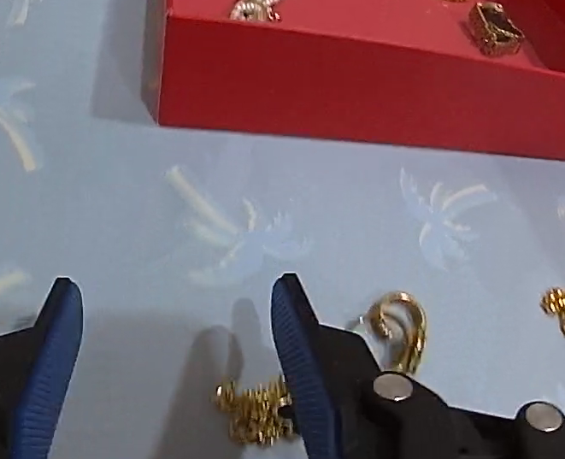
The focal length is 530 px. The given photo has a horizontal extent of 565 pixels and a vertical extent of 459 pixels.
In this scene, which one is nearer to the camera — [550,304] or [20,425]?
[20,425]

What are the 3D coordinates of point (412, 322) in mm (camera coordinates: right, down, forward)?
(42, 30, 164)

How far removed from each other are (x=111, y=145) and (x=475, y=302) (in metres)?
0.140

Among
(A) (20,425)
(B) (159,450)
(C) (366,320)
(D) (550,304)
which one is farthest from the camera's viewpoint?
(D) (550,304)

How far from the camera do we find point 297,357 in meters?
0.103

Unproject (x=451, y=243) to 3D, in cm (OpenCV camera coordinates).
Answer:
(6.3, 0.6, 18.9)

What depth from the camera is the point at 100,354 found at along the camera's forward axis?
0.432 feet

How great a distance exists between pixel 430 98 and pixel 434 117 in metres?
0.011

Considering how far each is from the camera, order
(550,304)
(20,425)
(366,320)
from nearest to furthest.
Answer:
(20,425) → (366,320) → (550,304)

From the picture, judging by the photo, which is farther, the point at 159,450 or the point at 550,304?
the point at 550,304

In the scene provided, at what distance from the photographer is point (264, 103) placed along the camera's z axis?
0.184m

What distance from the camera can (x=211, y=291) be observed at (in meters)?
0.153

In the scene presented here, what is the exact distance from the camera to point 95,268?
146 mm

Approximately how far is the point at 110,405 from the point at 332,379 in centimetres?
6.6

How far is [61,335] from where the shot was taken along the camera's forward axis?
9.4 cm

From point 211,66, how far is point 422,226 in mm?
95

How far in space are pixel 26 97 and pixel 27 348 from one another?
13.0 centimetres

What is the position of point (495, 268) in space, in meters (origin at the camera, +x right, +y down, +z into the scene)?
(0.080, 0.017, 0.187)

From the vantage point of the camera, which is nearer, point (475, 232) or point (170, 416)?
point (170, 416)

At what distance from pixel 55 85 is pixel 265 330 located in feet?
0.408

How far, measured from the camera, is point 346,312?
16.1cm

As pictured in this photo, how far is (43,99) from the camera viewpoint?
0.592 feet

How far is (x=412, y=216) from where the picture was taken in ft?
0.631
